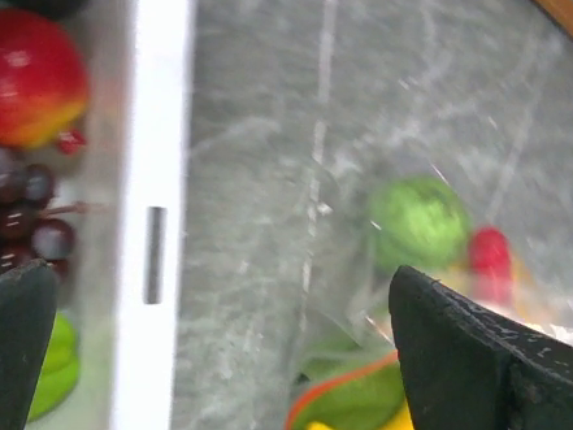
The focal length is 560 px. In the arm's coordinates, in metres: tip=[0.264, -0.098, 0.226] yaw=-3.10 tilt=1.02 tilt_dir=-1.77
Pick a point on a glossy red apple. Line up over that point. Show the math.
Glossy red apple: pixel (27, 74)
Going straight down, the gripper lands at: (157, 267)
Gap right in the picture ≈ -0.050 m
Gap up in the picture ≈ 0.092 m
Picture right, in the arm's axes = (cos(yaw), sin(yaw)) = (cos(-3.10), sin(-3.10)) = (-0.999, -0.042)
Picture up, in the arm's axes = (-sin(yaw), cos(yaw)) = (0.042, -0.999)
Move = gap right × picture right + gap up × picture up = -0.050 × (-0.999, -0.042) + 0.092 × (0.042, -0.999) = (0.054, -0.090) m
New position = tip + move = (0.264, -0.098) + (0.054, -0.090) = (0.318, -0.188) m
Length of the move = √(0.054² + (-0.090)²) = 0.105 m
Lined up before moving (within 0.02 m)? 0.105 ≥ 0.02, so no
